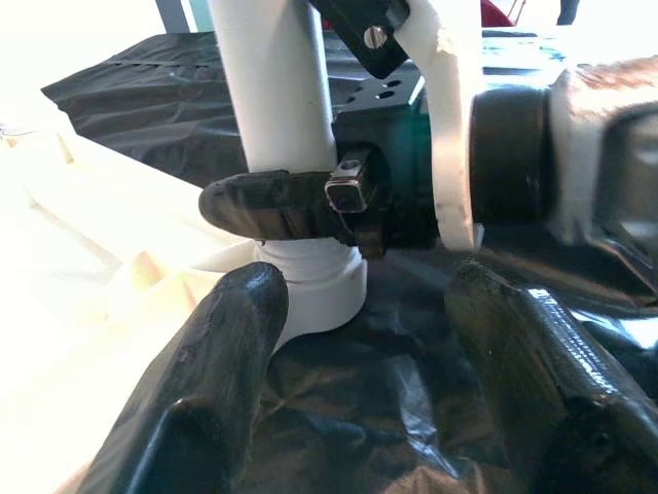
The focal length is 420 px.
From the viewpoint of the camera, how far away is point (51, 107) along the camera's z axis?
1.006 feet

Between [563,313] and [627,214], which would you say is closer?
[563,313]

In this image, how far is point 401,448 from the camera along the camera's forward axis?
14.2 centimetres

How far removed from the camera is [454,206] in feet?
0.362

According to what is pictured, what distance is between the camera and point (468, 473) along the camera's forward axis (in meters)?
0.133

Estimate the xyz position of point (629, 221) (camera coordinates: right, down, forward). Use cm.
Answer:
(7.1, -0.6, 10.1)

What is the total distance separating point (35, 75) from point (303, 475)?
0.552 meters

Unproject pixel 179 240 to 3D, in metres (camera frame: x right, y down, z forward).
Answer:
(-0.081, -0.004, 0.215)

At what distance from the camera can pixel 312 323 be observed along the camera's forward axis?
17.7 cm

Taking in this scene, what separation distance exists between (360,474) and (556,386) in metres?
0.097

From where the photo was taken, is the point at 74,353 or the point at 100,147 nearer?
the point at 74,353

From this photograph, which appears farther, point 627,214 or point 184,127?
point 184,127

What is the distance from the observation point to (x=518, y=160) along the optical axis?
0.106m

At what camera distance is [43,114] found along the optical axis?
303mm

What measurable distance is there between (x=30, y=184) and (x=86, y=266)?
0.110 metres

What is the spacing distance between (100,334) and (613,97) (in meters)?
0.155

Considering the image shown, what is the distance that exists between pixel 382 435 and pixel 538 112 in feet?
0.372

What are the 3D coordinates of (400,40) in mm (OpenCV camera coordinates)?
(15, -48, 97)

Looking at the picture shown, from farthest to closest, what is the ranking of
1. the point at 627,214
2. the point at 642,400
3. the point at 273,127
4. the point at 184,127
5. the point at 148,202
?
the point at 184,127, the point at 148,202, the point at 273,127, the point at 627,214, the point at 642,400

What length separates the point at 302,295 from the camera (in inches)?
6.62

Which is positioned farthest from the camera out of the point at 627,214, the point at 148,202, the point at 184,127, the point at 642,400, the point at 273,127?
the point at 184,127

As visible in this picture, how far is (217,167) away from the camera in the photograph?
0.288 metres

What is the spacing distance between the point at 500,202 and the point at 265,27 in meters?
0.084
